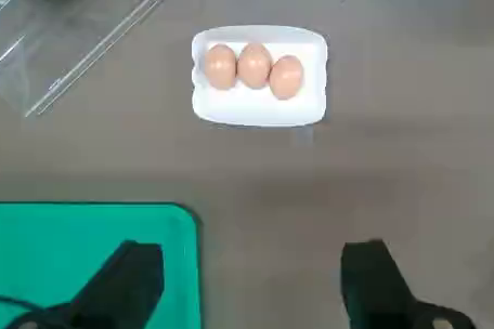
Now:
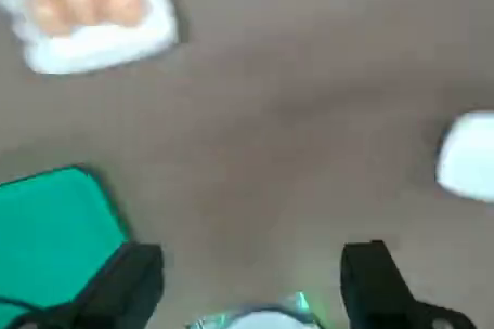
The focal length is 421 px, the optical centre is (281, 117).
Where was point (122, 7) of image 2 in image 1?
[283, 80]
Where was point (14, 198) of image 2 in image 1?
[108, 218]
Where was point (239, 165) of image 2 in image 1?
[327, 246]
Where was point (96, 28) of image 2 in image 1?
[253, 91]
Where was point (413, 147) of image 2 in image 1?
[489, 274]
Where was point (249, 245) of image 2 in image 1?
[308, 327]
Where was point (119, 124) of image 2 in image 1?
[233, 178]
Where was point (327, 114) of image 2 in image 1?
[422, 221]
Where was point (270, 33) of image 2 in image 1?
[395, 137]
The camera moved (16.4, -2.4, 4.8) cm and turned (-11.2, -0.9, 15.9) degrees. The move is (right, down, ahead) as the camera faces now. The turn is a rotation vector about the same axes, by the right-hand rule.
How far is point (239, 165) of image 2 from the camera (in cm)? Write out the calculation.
In image 1: (327, 246)
Lens distortion: small
Without the rotation = (327, 246) rotated by (11.2, 0.9, -15.9) degrees = (353, 144)
Parallax in x = 353 - 239 = 114 px
Pixels from centre = 353 - 281 = 72 px
Depth = (focal length * move right - pixels from centre * move ahead) / parallax = (421 * 16.4 - 72 * 4.8) / 114 = (6904.4 - 345.6) / 114 = 6558.8 / 114 = 57.5 cm
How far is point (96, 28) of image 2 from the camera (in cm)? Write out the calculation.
In image 1: (253, 91)
Lens distortion: small
Without the rotation = (253, 91) rotated by (11.2, 0.9, -15.9) degrees = (241, 16)
Parallax in x = 241 - 96 = 145 px
Pixels from centre = 241 - 281 = -40 px
Depth = (focal length * move right - pixels from centre * move ahead) / parallax = (421 * 16.4 - (-40) * 4.8) / 145 = (6904.4 - (-192)) / 145 = 7096.4 / 145 = 48.9 cm
